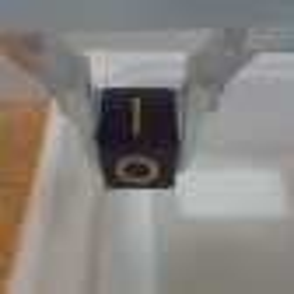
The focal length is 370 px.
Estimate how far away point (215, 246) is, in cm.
29.2
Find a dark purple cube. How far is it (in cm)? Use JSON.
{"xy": [138, 138], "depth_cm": 17.9}
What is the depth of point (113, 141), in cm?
17.9
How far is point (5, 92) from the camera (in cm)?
38.9
